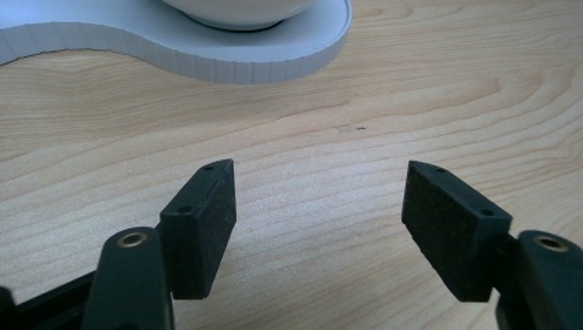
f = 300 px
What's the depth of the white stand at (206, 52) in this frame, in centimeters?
15.6
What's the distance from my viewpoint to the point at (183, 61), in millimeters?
157
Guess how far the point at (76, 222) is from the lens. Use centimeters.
11.0
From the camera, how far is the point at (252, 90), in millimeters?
167
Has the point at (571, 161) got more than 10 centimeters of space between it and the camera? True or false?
true
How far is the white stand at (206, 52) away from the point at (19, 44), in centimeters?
8.9
